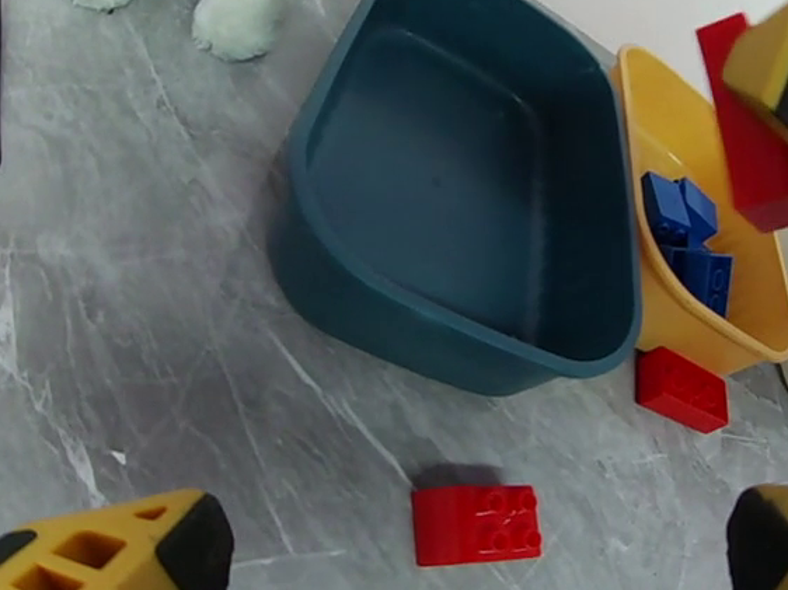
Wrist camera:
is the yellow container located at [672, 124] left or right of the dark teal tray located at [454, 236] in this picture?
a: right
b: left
a
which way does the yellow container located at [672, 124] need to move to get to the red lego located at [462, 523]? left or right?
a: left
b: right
a
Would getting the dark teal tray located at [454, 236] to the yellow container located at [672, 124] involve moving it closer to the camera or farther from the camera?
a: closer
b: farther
b
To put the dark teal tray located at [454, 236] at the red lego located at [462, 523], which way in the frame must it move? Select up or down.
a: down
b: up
a
